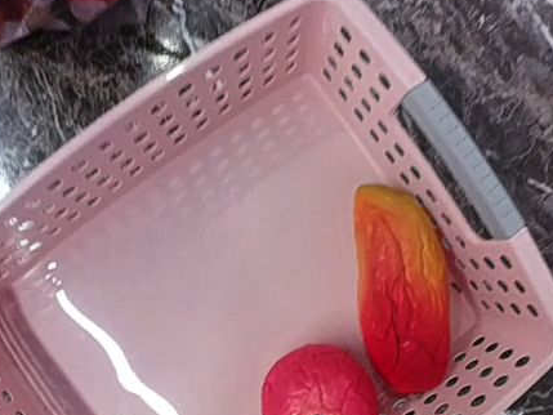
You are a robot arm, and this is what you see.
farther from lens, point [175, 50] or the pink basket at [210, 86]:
Point [175, 50]
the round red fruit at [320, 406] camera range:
186 millimetres
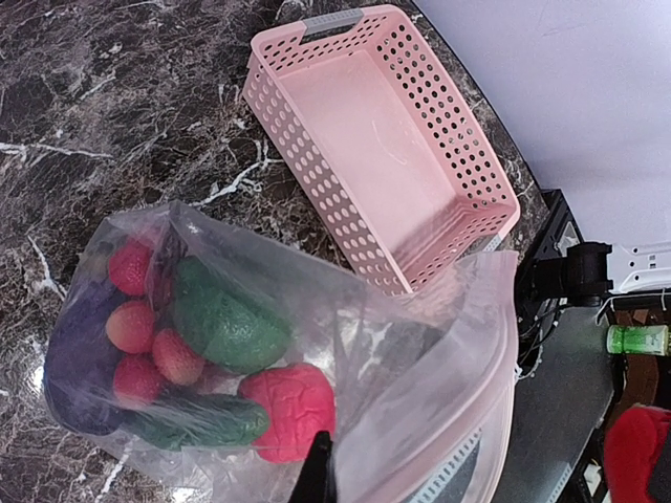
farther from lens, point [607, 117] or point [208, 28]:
Point [607, 117]
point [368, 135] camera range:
401 millimetres
